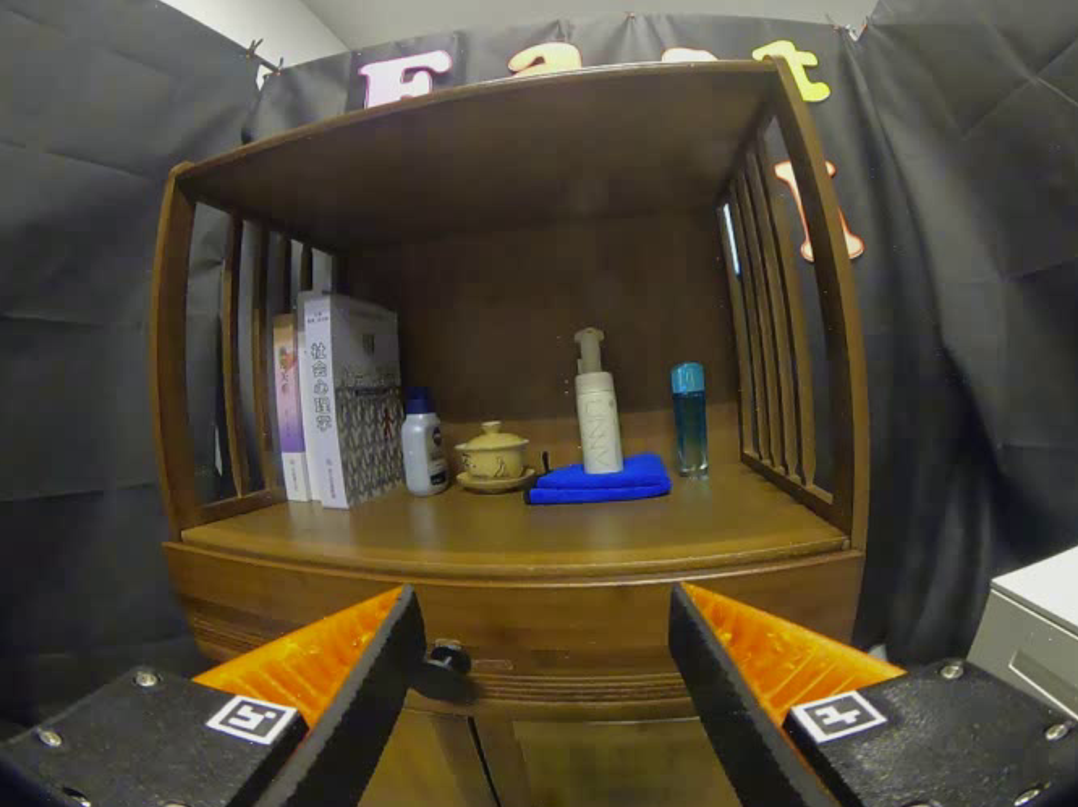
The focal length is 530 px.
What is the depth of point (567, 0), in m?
2.112
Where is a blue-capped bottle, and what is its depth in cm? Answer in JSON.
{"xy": [693, 450], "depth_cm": 56.9}
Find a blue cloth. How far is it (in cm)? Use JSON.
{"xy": [570, 487], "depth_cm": 50.9}
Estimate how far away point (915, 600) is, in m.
0.947
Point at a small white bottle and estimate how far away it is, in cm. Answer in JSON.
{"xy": [591, 382], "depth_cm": 59.4}
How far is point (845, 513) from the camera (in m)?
0.301
